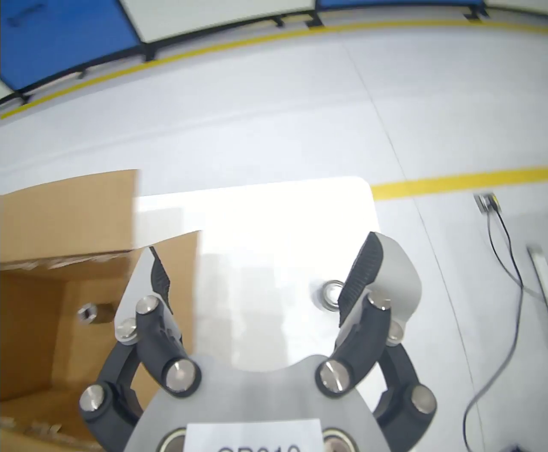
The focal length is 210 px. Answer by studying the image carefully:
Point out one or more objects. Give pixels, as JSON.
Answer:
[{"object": "small metal ring", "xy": [331, 291]}]

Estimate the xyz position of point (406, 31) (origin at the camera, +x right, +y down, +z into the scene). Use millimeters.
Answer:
(1121, -1586, 1508)

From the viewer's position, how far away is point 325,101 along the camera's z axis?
4.397ft

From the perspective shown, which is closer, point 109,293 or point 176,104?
point 109,293

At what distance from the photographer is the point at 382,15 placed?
5.184 feet

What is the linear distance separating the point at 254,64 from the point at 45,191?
175.3 centimetres

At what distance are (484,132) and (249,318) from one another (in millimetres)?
1692

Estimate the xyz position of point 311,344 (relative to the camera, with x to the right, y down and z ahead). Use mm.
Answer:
(70, 200, 345)

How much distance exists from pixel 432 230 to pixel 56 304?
52.13 inches

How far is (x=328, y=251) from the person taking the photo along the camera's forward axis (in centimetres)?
39.5

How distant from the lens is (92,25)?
1.479 m

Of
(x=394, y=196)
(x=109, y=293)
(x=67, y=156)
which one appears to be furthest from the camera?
(x=67, y=156)

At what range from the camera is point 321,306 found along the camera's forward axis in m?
0.363

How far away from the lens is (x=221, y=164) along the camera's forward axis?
4.049ft

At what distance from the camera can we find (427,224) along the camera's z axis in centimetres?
95.0

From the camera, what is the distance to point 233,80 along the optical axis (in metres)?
1.511

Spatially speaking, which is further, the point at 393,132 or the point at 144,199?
the point at 393,132

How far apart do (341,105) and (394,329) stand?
60.48 inches
